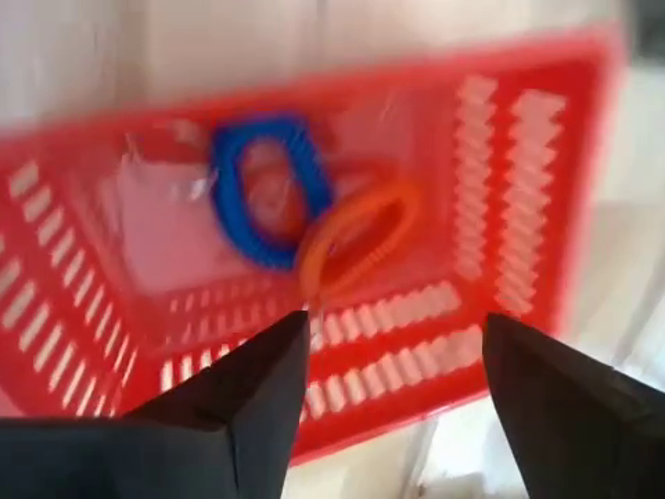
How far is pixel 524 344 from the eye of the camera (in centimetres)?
8.4

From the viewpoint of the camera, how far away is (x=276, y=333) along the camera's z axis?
91 mm

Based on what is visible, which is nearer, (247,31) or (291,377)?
(291,377)

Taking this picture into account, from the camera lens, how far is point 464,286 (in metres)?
0.177

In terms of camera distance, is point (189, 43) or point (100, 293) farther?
point (100, 293)

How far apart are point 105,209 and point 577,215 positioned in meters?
0.139

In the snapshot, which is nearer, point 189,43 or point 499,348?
point 499,348

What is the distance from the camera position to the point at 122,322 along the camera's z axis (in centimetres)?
16.0

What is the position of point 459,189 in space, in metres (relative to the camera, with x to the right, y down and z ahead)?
(0.047, -0.022, 0.163)

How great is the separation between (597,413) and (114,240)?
0.141 m

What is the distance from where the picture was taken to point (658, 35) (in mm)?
149

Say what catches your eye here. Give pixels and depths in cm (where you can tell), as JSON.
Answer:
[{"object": "red tray", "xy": [532, 182], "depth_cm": 13.0}, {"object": "blue loop band", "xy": [266, 187]}, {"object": "orange loop band", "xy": [359, 236]}]

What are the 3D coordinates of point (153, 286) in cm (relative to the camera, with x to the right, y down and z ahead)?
(-6.2, 1.3, 16.1)

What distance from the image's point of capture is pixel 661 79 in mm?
175

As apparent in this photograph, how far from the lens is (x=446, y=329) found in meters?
0.171

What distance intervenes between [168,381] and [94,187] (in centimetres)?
7.7

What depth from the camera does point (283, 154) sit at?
0.478 feet

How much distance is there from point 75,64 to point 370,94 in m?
0.083
